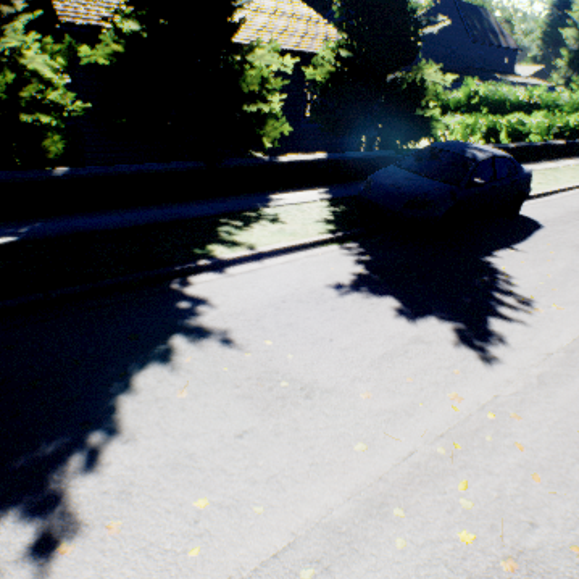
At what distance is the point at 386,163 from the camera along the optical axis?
14.8m

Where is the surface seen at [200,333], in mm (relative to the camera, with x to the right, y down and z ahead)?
(-983, 453, 6217)

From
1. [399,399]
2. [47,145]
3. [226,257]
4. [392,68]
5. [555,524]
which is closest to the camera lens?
[555,524]

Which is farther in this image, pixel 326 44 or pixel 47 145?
pixel 326 44

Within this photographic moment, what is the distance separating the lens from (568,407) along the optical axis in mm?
5174

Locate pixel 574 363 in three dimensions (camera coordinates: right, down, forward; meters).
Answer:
(3.38, 0.86, 5.93)

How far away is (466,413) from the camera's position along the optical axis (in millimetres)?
5028

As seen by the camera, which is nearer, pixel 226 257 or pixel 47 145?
pixel 226 257

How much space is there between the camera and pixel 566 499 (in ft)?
13.5

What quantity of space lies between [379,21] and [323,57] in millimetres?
2445

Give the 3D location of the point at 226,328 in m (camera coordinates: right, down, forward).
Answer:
(-0.71, 0.41, 6.35)

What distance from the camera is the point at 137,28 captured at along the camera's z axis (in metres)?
11.2

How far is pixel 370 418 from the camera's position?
4924 mm

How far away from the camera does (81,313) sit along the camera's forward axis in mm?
6524

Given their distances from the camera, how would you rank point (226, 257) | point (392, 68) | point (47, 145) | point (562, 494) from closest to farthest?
point (562, 494), point (226, 257), point (47, 145), point (392, 68)

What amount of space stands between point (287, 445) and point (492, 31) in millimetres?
58427

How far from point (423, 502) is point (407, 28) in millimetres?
13993

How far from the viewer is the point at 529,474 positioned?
433 centimetres

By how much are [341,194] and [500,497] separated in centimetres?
922

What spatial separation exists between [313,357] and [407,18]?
13.2 meters

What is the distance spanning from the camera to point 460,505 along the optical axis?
404 cm

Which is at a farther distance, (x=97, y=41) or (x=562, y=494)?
(x=97, y=41)

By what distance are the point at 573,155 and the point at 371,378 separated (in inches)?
903
